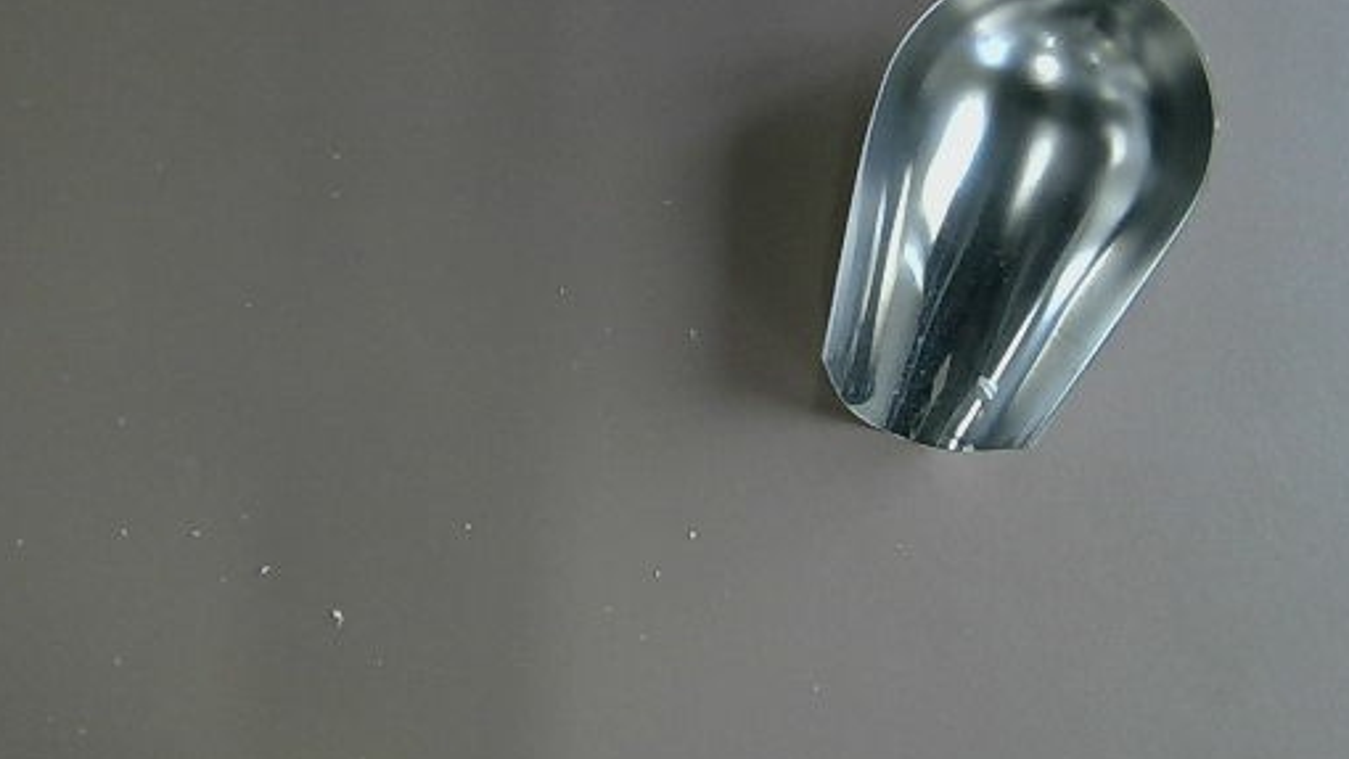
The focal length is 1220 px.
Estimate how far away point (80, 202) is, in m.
0.386
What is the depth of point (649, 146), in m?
0.388
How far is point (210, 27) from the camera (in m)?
0.388
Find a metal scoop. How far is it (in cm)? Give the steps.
Pixel: (1035, 154)
Edges: (916, 25), (1208, 98)
Apparent size = √((1208 − 916)² + (98 − 25)²) = 301 px
Actual size ≈ 8.5 cm
Distance from the camera = focal length × actual size ÷ apparent size = 1220 × 8.5 ÷ 301 = 34.5 cm
